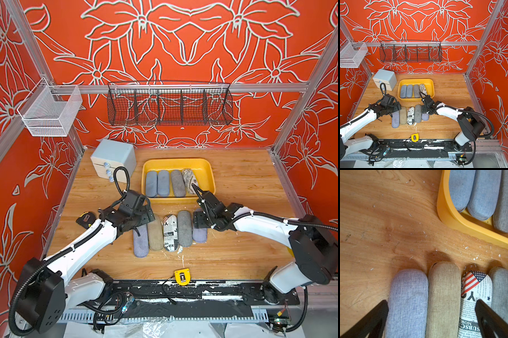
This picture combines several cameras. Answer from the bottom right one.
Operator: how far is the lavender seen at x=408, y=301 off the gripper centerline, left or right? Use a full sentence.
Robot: The side-to-side move that centers the gripper on the lavender seen at x=408, y=301 is 3.4 cm to the left.
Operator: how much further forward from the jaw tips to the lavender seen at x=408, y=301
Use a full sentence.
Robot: Projected onto the approach axis, the distance from the fingertips to the lavender seen at x=408, y=301 comes to 3.3 cm.
